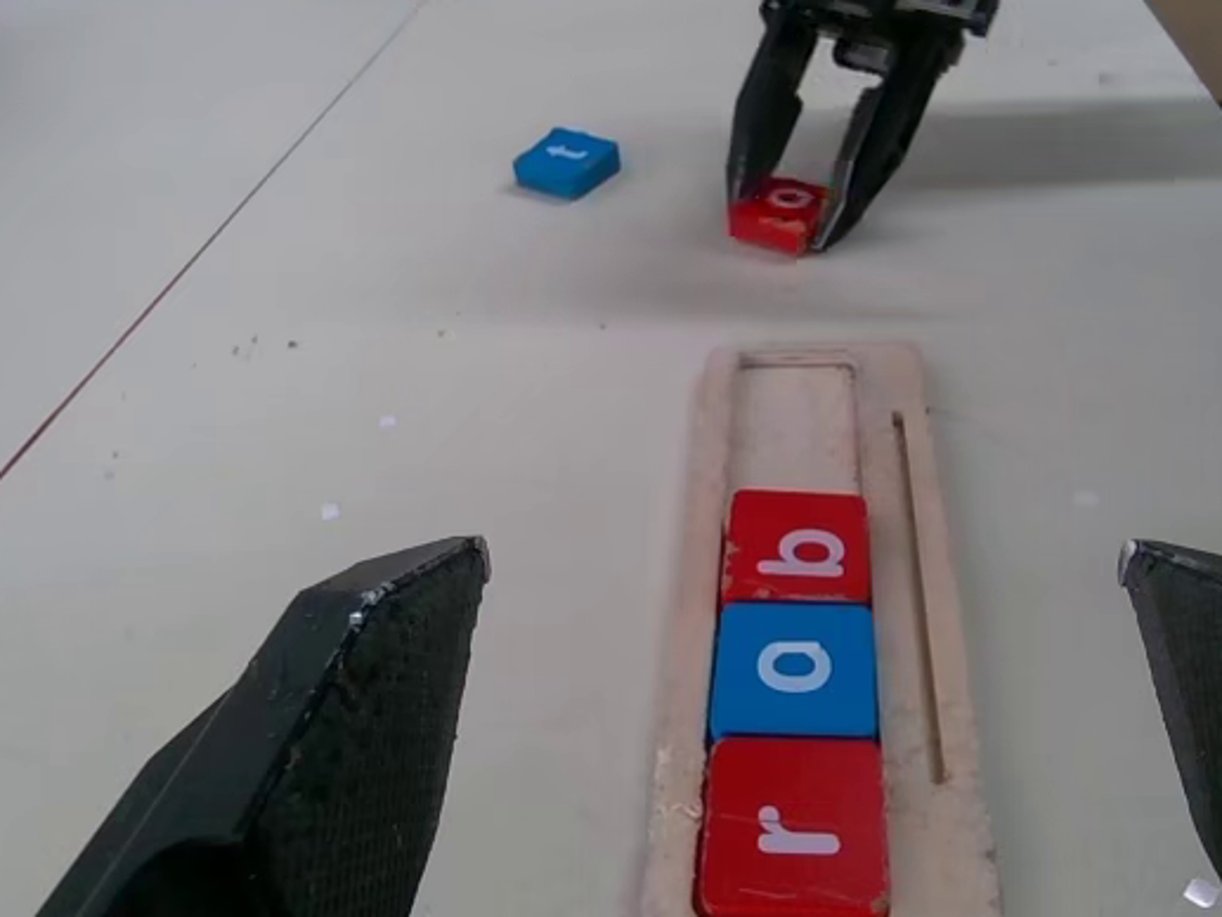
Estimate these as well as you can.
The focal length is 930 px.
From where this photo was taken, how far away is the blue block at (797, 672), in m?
about 0.184 m

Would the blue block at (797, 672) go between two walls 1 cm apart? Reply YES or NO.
NO

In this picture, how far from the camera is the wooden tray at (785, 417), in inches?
about 9.8 in

